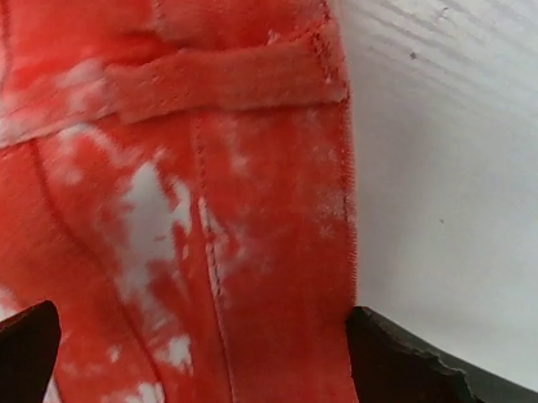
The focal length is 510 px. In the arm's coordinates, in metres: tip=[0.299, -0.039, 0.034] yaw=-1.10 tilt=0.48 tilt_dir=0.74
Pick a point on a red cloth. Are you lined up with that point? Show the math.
Red cloth: at (98, 129)
Spot straight below the gripper: (207, 303)
Error right in the image ~ -0.031 m
Error up in the image ~ 0.053 m
Image right, in the arm's axes = (cos(yaw), sin(yaw)) = (cos(-1.10), sin(-1.10)) = (0.454, -0.891)
Image up, in the arm's axes = (-sin(yaw), cos(yaw)) = (0.891, 0.454)
Move = error right * image right + error up * image up = -0.031 * (0.454, -0.891) + 0.053 * (0.891, 0.454) = (0.033, 0.052) m
Goal = tip + move = (0.299, -0.039) + (0.033, 0.052) = (0.332, 0.013) m
Length of the move = sqrt(0.033**2 + 0.052**2) = 0.062 m
Lined up (within 0.02 m)? 0.062 >= 0.02, so no
